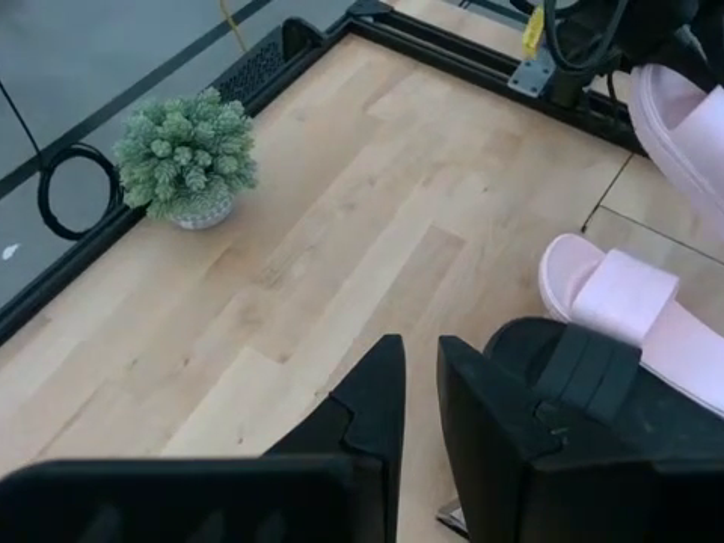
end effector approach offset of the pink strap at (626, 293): 34 cm
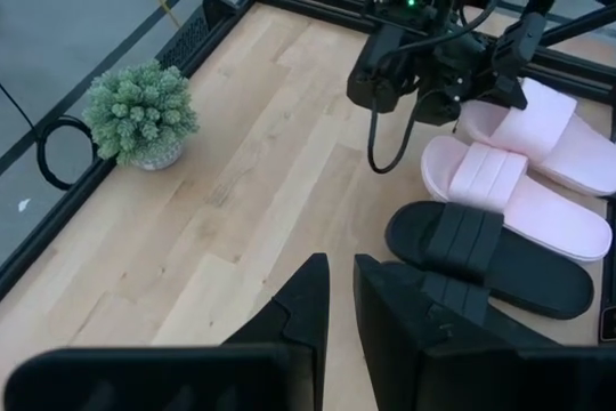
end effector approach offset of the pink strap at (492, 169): 37 cm
